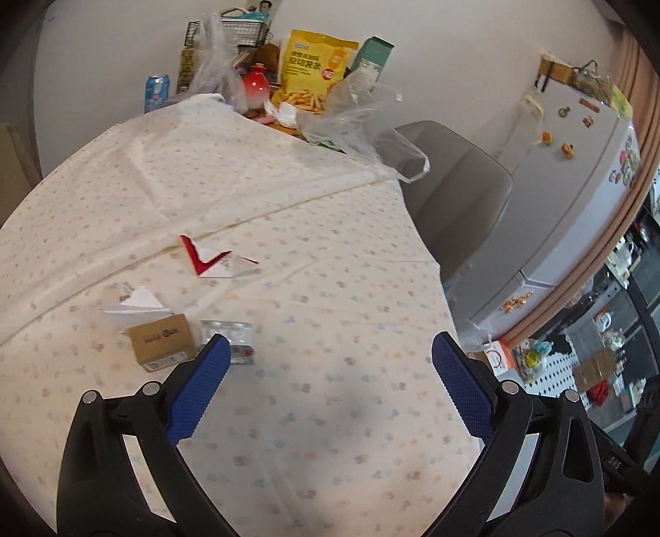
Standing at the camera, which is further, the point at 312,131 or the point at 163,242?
the point at 312,131

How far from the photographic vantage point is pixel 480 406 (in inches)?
2.49

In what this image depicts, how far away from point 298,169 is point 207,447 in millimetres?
414

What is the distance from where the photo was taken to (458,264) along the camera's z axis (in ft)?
1.95

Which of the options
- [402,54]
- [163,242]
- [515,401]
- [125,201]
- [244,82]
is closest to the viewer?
[515,401]

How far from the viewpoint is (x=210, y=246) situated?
0.25 m

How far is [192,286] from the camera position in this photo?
0.680ft

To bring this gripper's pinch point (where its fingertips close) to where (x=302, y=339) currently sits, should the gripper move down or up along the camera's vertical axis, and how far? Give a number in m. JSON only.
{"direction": "down", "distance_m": 0.030}

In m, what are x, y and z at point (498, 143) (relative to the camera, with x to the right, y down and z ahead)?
(0.823, -0.588, 0.928)

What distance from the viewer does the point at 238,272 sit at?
23.0 cm

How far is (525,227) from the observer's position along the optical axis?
825mm

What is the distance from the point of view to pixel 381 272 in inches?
12.03

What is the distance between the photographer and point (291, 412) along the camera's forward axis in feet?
0.54

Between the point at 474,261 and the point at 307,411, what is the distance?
1198mm

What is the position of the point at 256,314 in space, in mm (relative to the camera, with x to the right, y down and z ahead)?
(-64, 44, 213)

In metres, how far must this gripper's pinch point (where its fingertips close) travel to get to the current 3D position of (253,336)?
0.10

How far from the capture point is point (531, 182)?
0.77 m

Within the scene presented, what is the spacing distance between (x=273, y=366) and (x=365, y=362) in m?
0.08

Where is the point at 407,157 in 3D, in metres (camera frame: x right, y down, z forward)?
(0.162, -0.223, 0.478)

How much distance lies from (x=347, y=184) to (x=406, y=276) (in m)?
0.19

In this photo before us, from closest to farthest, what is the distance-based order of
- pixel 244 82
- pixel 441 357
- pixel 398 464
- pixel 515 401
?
pixel 515 401 → pixel 441 357 → pixel 398 464 → pixel 244 82

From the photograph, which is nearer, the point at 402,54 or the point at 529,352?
the point at 402,54

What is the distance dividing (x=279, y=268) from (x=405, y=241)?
0.20 meters

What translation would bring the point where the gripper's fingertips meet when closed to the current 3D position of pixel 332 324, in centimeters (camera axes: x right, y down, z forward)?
(0.3, 2.1, 10.2)

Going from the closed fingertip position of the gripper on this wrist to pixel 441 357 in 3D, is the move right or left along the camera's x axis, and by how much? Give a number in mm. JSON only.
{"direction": "right", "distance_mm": 50}

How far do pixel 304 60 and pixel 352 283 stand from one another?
660mm

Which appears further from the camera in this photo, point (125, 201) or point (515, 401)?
point (125, 201)
